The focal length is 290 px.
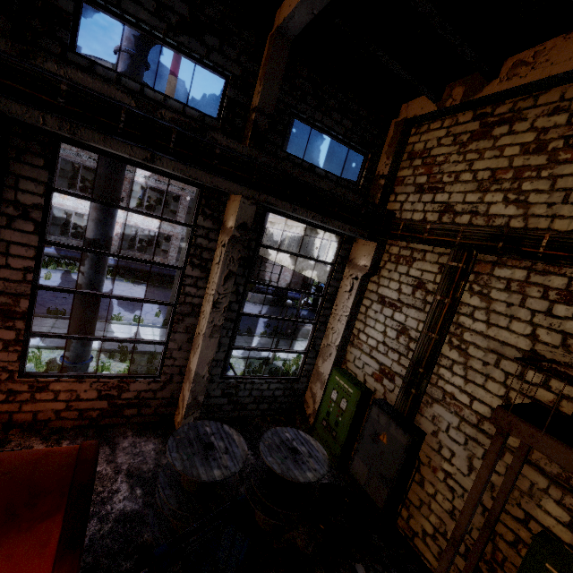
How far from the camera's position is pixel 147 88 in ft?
19.6

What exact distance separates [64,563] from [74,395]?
450 cm

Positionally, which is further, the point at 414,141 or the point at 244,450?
the point at 414,141

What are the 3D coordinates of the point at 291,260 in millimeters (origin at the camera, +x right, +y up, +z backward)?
(349, 1806, -20281)

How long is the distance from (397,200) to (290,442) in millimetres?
7223

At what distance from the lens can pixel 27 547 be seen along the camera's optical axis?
3.08m

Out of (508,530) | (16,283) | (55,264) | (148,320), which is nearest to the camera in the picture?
(508,530)

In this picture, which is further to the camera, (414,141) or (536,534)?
(414,141)

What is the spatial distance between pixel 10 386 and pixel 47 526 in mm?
4424

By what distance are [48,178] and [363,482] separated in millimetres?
9846

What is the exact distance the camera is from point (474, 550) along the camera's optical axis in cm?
530

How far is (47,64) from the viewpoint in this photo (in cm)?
448

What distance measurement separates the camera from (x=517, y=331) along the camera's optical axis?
552cm

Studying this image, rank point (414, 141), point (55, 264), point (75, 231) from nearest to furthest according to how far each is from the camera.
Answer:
1. point (414, 141)
2. point (55, 264)
3. point (75, 231)

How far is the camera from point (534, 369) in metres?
5.20

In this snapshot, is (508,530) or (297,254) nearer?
(508,530)

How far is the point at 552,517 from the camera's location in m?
4.68

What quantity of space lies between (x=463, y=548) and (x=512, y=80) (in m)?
9.58

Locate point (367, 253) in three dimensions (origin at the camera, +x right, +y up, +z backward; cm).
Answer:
(247, 99, -872)

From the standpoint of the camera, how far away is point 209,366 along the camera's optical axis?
23.9 feet

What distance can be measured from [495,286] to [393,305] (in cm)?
256

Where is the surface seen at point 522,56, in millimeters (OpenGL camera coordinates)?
(4857, 4728, -5898)

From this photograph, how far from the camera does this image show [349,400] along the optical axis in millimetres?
8133
